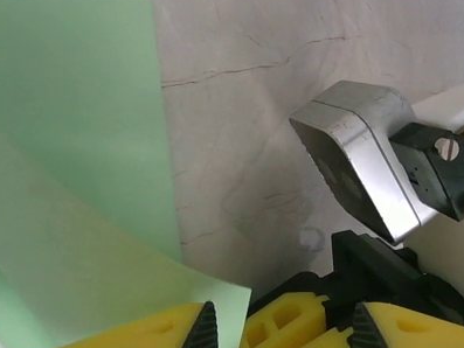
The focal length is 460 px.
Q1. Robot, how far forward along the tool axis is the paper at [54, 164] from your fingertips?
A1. 3.2 cm

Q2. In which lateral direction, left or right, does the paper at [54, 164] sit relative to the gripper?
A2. left

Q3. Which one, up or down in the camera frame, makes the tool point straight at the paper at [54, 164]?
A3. up

